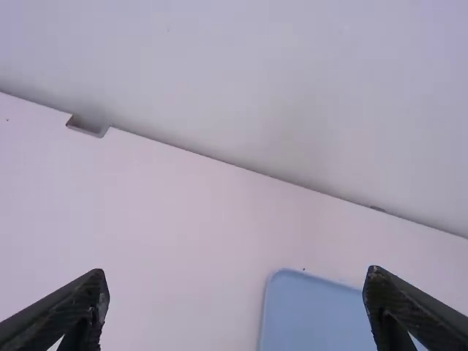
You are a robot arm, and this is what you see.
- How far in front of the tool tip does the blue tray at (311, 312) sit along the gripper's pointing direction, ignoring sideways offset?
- 8.5 in forward.
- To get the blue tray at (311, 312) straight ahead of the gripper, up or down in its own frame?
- Move down.
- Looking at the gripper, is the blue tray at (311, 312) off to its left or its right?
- I'd say right.
